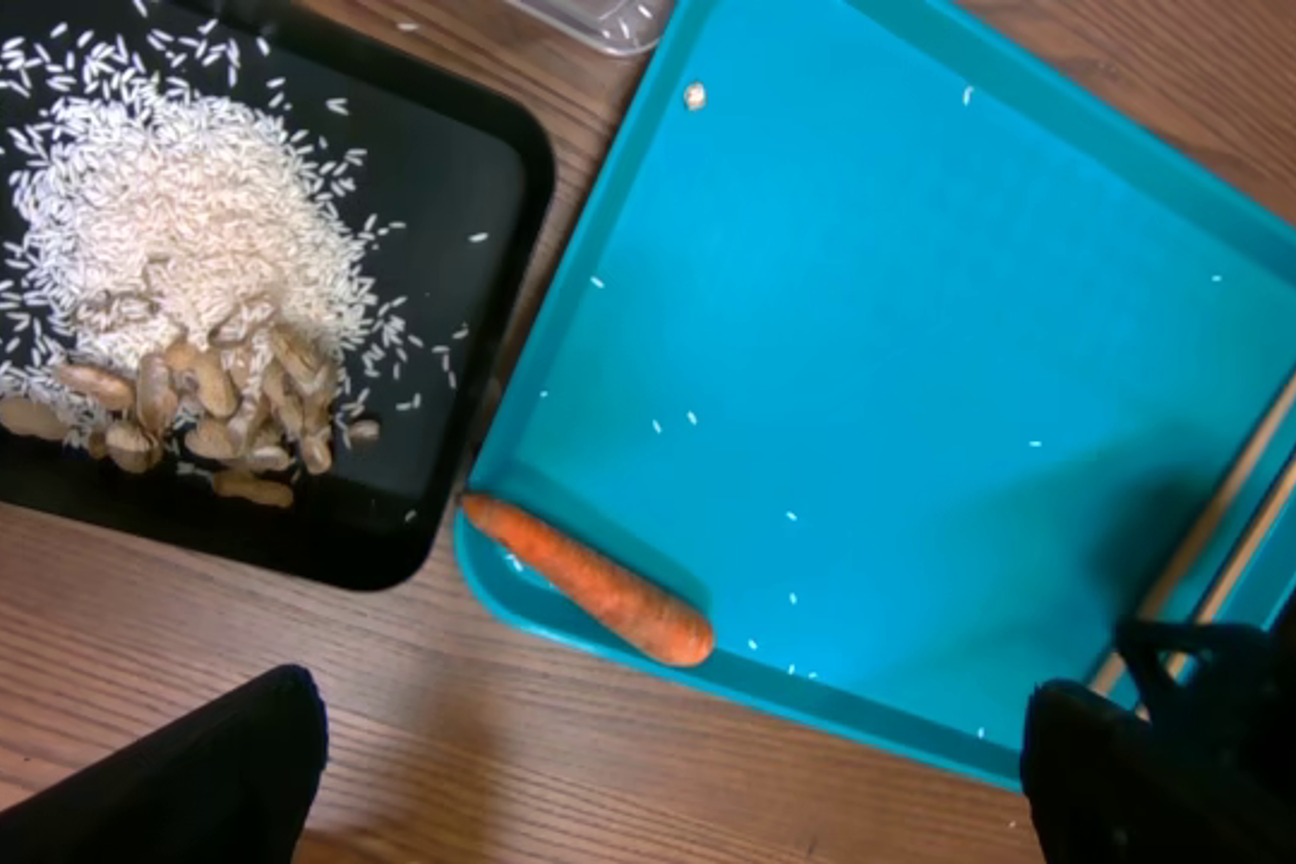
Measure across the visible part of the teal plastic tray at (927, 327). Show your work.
Physical span ≈ 30.1 cm
Edge pixels: (812, 723), (1088, 97)
Span in pixels = √((1088 - 812)² + (723 - 97)²) = 684 px
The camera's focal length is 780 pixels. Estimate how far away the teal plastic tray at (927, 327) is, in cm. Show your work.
Distance from the camera = focal length × physical span / span in pixels = 780 × 30.1 / 684 = 34.3 cm
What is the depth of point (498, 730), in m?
0.36
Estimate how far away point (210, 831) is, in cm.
7.5
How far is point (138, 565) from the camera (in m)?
0.31
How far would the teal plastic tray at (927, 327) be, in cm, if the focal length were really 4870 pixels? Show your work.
Distance from the camera = focal length × physical span / span in pixels = 4870 × 30.1 / 684 = 214.3 cm
